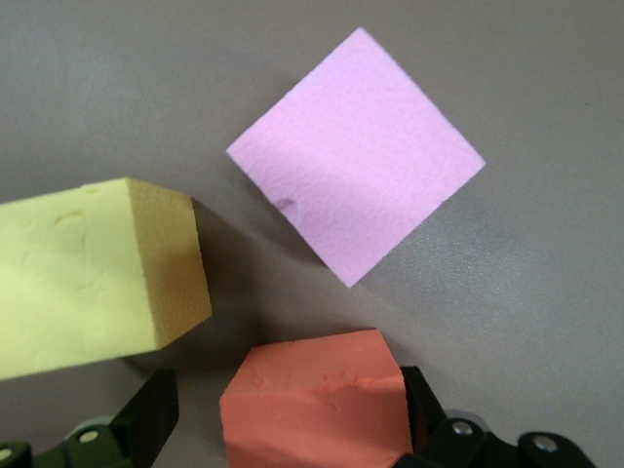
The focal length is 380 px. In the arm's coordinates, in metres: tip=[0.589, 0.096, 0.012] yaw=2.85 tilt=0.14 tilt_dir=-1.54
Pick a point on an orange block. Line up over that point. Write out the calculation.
Orange block: pixel (318, 404)
Where the gripper would land: (289, 372)
Gap right in the picture ≈ 0.014 m
Gap up in the picture ≈ 0.003 m
Picture right, in the arm's axes = (cos(yaw), sin(yaw)) = (cos(2.85), sin(2.85)) = (-0.958, 0.287)
Picture up, in the arm's axes = (-sin(yaw), cos(yaw)) = (-0.287, -0.958)
Move = gap right × picture right + gap up × picture up = 0.014 × (-0.958, 0.287) + 0.003 × (-0.287, -0.958) = (-0.014, 0.001) m
Target = tip + move = (0.589, 0.096) + (-0.014, 0.001) = (0.575, 0.097) m
Length of the move = √((-0.014)² + 0.001²) = 0.014 m
Lined up already (within 0.02 m)? 0.014 < 0.02, so yes
